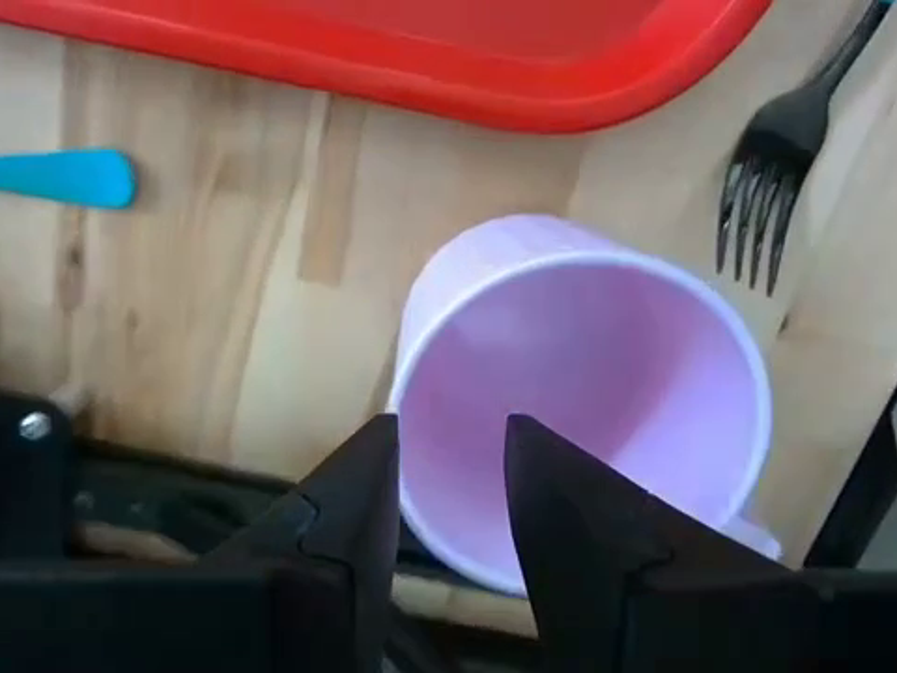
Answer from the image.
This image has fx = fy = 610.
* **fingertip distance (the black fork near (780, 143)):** 17 cm
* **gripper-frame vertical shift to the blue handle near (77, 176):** up: 4 cm
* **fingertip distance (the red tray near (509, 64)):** 13 cm
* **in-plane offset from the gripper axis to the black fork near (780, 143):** right: 11 cm, up: 5 cm
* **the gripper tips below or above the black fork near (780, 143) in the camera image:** below
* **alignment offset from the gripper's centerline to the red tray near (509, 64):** right: 2 cm, up: 7 cm
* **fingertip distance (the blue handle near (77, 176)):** 17 cm
